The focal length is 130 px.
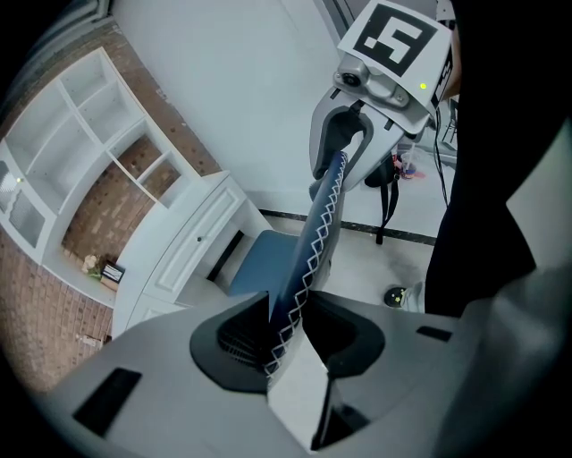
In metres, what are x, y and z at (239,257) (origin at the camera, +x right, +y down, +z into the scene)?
(-0.430, 0.295, 1.278)

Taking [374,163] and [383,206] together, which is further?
[383,206]

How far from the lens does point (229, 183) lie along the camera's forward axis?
564 mm

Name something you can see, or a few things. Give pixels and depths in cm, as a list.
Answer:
- white desk (183, 251): 45.5 cm
- pale floor (375, 260): 73.6 cm
- backrest (315, 235): 10.0 cm

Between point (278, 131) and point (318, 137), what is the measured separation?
2.007 ft

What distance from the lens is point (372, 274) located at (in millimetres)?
705

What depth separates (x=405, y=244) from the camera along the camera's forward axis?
69.3 cm

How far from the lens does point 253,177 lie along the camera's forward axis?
40.59 inches

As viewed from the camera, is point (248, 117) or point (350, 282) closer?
point (248, 117)

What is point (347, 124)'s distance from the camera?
5.39 inches

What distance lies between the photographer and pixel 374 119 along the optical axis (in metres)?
0.093

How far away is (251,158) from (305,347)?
1253 mm

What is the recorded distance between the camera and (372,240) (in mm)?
813

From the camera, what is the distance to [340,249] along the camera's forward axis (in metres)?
0.881

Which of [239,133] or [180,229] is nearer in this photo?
[180,229]

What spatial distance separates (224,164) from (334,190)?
1.215 metres

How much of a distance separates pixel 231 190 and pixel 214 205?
0.341ft

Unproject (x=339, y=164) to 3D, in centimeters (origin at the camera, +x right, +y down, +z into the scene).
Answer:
(6.1, -6.9, 13.0)
